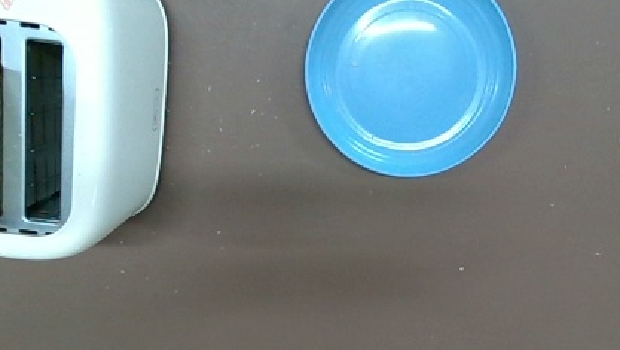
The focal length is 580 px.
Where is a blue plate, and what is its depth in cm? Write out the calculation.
Position in the image: (412, 49)
Endpoints: (305, 69), (515, 69)
Apparent span = 515 - 305 = 210 px
Physical span ≈ 19.6 cm
Depth = focal length × physical span / apparent span = 580 × 19.6 / 210 = 54.1 cm
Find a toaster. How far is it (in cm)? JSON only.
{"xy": [75, 27], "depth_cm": 38.6}
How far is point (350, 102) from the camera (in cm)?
55.8
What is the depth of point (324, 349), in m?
0.624
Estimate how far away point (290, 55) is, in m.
0.553
